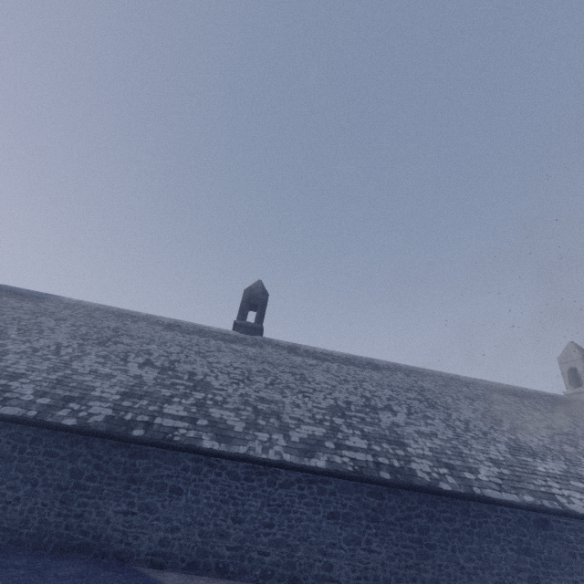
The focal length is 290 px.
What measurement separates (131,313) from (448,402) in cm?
1809

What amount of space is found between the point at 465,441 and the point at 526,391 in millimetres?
9848

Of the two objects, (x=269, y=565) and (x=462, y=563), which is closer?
(x=269, y=565)

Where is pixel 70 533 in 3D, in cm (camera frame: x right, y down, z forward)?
(-585, 638, 772)

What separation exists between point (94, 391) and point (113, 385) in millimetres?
612

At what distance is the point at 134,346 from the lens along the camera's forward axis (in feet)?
45.2

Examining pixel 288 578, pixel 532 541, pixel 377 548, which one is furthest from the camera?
pixel 532 541

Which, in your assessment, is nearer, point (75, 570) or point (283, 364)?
point (75, 570)

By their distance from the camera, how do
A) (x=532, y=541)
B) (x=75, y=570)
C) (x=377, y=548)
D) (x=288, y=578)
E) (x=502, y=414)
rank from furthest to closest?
1. (x=502, y=414)
2. (x=532, y=541)
3. (x=377, y=548)
4. (x=288, y=578)
5. (x=75, y=570)

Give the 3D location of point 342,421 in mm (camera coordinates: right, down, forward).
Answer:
(2030, 5175, 11703)

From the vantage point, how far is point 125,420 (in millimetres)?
9336

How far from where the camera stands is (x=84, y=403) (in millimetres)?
9617

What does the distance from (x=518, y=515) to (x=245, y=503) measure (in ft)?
29.2

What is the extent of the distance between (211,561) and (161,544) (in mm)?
1413

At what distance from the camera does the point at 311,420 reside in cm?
1136

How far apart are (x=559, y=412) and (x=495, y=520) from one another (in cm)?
1115

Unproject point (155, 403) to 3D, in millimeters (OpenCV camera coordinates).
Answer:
(-4818, 3948, 10312)

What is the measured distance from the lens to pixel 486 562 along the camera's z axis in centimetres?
882

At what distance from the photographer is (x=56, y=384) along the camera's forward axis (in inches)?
400

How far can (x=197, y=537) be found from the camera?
26.5 ft

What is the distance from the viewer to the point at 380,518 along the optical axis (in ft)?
29.3

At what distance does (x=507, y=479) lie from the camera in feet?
34.4

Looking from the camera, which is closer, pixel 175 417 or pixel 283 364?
pixel 175 417
